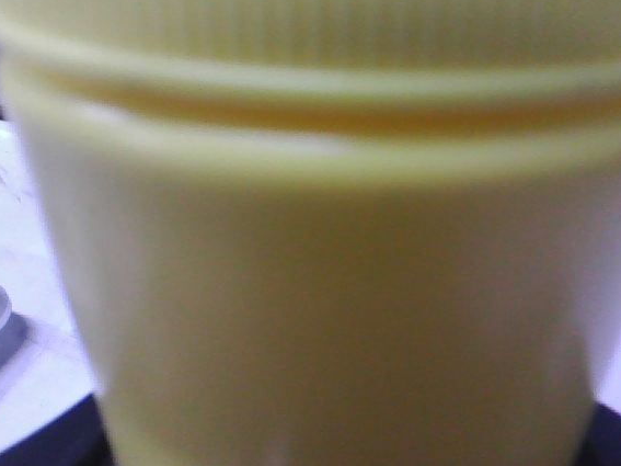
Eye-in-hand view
### How far apart are the point at (216,252) and the point at (210,75) in real space, point to point? I need it in metres. Leave out the unit.
0.073

### How far apart are the point at (406,170) and the point at (216,158) in real space, point to point? I need it in metres. Leave out the unit.
0.050

### How far apart are the point at (598,86) and the point at (482,292) in real space, point to point? I need it in metres. Leave out the unit.
0.130

### How far does the point at (210,75) lie from the point of view of this shot? I need it in metres. Leave out the unit.
0.168

### how far away is the point at (216,158) from the camera in this shot
I need it in metres. Leave out the unit.
0.142

